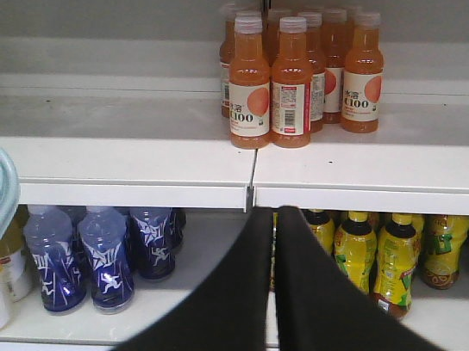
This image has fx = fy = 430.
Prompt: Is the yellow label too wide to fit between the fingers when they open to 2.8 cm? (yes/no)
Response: yes

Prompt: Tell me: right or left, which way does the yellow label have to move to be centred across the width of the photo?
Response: left

